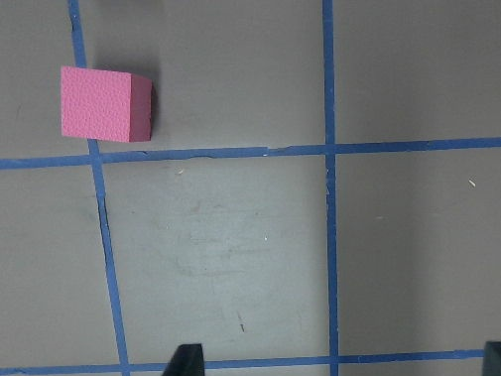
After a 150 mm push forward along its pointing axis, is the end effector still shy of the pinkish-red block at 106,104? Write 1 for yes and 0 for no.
1
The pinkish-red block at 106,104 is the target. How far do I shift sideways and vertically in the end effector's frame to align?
Go 19.5 cm to the left and 10.1 cm up.
